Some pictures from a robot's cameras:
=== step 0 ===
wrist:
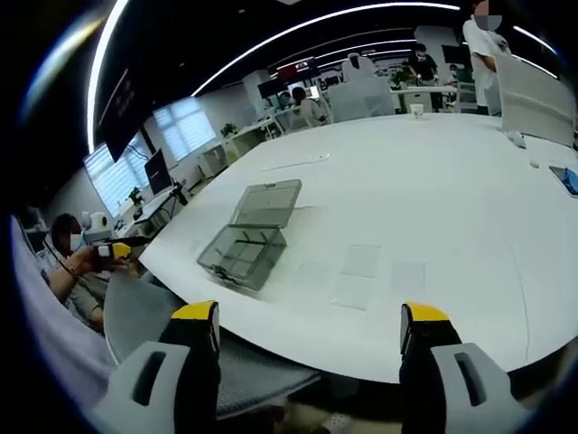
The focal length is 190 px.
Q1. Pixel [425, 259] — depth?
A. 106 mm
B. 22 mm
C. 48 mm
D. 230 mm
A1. D

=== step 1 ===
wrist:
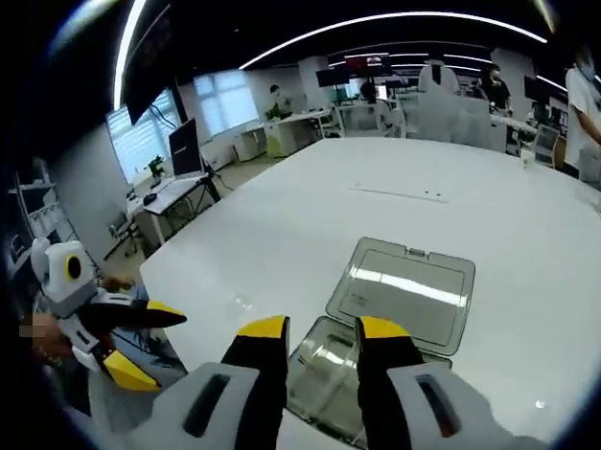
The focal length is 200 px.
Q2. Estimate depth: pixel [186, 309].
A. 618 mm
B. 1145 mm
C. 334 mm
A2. C

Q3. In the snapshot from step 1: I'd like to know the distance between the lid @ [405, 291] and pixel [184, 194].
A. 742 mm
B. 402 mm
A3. A

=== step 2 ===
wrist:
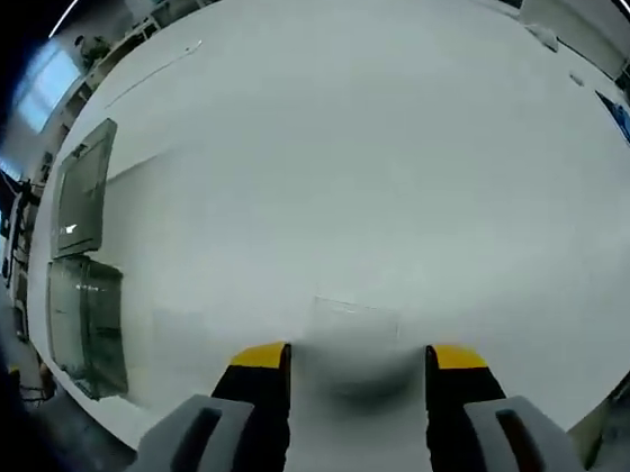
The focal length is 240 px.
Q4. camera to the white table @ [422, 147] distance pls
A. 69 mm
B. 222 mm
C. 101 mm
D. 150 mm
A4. D

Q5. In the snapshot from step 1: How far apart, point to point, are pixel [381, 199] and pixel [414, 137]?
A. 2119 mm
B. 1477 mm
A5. B

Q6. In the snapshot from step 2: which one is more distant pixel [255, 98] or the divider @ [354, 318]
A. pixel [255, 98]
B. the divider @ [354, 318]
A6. A

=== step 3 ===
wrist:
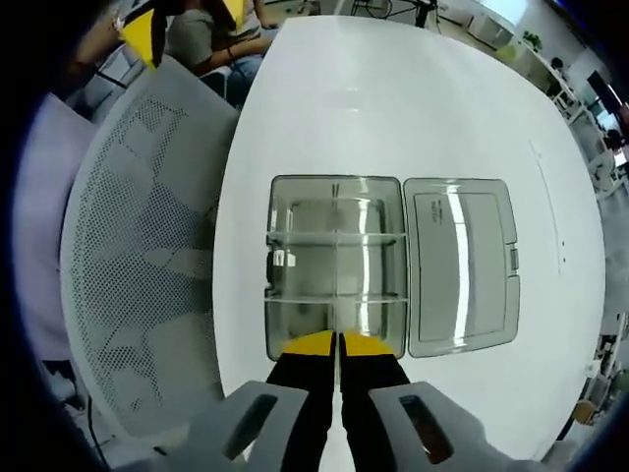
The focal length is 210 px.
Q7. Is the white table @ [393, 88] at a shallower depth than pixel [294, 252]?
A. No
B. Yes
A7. A

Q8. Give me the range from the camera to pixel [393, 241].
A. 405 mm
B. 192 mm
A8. B

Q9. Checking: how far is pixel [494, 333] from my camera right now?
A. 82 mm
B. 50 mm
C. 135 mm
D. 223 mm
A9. C

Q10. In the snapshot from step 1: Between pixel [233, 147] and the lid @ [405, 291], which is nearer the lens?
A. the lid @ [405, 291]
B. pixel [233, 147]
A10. A

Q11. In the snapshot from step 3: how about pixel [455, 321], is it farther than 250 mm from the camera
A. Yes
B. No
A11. B

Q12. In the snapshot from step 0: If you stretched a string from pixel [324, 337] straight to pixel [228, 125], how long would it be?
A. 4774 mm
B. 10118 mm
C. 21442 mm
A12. A

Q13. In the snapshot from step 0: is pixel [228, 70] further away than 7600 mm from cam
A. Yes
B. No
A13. B

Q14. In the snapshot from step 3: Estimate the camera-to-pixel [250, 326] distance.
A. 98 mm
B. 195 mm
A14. B

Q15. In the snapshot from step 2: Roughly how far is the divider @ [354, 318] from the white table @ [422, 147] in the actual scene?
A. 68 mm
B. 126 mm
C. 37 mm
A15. B

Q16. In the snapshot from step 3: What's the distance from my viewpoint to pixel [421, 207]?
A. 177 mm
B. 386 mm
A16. A

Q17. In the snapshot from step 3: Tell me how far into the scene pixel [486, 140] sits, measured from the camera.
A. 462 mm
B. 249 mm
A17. B

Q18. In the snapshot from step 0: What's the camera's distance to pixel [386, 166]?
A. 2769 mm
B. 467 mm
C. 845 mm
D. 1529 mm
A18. B

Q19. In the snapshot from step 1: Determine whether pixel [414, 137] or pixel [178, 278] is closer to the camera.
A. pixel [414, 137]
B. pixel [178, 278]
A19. B

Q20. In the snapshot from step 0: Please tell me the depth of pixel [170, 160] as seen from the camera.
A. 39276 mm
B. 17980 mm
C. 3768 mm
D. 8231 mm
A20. C

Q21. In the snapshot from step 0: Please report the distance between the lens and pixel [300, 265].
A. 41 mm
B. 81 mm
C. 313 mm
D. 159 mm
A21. C

